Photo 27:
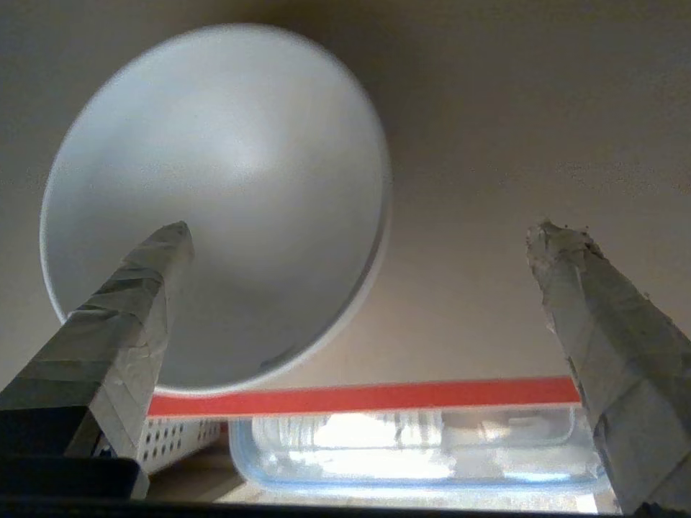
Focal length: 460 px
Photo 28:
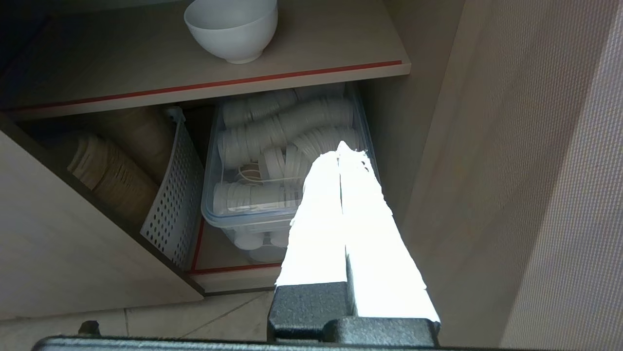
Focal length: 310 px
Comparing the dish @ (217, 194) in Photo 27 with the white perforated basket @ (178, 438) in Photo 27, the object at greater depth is the white perforated basket.
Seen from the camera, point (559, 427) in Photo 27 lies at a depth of 32.7 cm.
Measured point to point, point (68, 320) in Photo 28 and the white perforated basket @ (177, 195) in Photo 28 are 41.6 cm apart.
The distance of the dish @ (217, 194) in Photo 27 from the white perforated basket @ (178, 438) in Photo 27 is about 41.0 cm.
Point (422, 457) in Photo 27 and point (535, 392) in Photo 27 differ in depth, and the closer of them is point (535, 392) in Photo 27.
